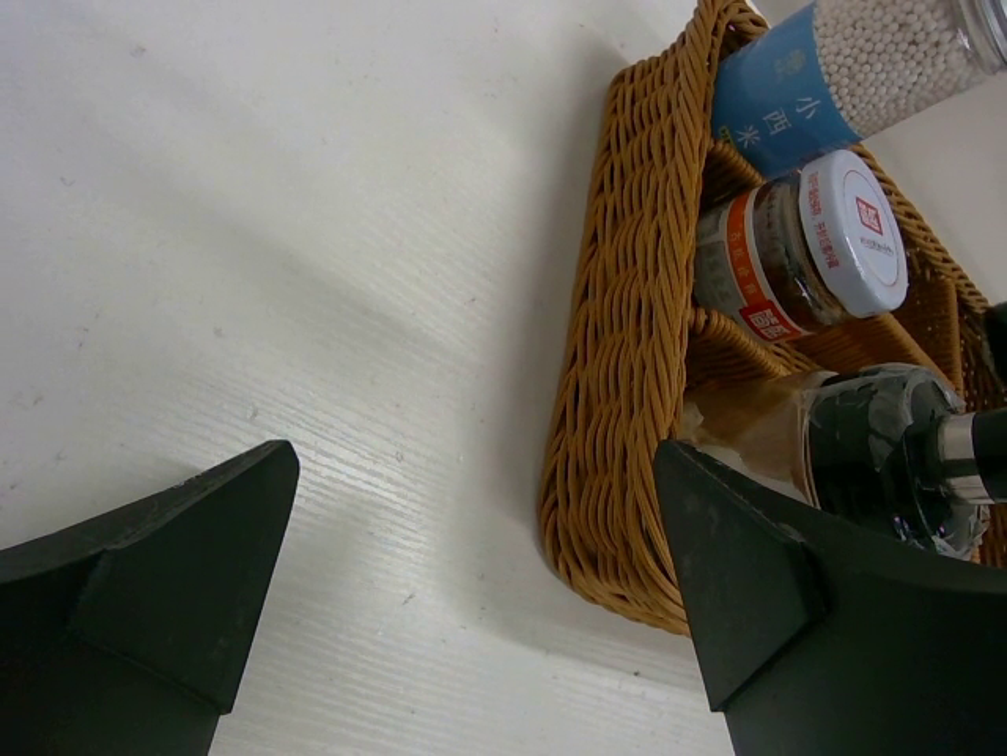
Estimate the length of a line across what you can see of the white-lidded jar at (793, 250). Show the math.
True size ~ 5.7 cm
Opposite edges: (772, 183), (818, 330)
Size in pixels = sqrt((818 - 772)**2 + (330 - 183)**2) = 154 px
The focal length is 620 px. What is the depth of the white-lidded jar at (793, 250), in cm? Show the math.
Distance = focal length * true size / size in pixels = 620 * 5.7 / 154 = 22.9 cm
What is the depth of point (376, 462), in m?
0.198
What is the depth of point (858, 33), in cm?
22.2
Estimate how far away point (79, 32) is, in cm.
17.2
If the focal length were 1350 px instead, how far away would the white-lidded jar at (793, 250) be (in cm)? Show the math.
Distance = focal length * true size / size in pixels = 1350 * 5.7 / 154 = 50.0 cm
